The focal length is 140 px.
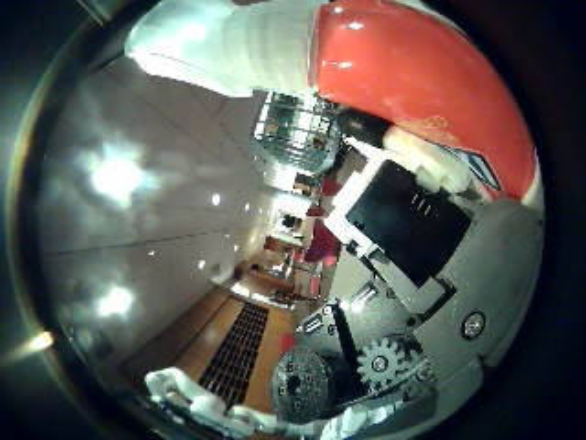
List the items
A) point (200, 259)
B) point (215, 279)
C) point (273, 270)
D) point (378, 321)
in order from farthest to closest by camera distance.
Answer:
point (273, 270) → point (215, 279) → point (200, 259) → point (378, 321)

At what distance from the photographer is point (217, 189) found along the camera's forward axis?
10.717 ft

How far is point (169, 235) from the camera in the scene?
81.95 inches

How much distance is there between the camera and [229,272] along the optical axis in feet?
16.453

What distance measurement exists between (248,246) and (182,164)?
198.45 inches

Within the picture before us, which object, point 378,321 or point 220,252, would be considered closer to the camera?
point 378,321

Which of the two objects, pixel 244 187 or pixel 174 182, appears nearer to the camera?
pixel 174 182

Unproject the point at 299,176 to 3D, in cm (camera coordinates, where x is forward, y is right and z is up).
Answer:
(601.7, 38.3, 174.8)

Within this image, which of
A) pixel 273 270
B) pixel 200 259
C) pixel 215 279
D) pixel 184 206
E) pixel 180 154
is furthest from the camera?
pixel 273 270

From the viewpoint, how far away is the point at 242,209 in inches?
195.64

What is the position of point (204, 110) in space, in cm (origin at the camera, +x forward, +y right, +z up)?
(199.8, -169.5, 206.7)

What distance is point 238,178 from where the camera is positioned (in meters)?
4.144

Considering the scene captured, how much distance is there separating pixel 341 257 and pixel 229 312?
4346mm

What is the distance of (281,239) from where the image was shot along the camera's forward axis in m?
6.394

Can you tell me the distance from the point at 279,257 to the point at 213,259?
3.364m

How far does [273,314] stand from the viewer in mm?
3805

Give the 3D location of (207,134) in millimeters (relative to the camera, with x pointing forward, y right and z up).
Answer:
(2367, -1733, 1709)

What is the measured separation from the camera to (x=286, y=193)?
6.178 m

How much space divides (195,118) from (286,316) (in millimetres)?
5633

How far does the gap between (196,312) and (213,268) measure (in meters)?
1.443

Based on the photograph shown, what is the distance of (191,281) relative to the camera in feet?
9.470

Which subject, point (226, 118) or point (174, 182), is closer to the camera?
point (174, 182)

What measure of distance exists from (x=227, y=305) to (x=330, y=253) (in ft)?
13.239
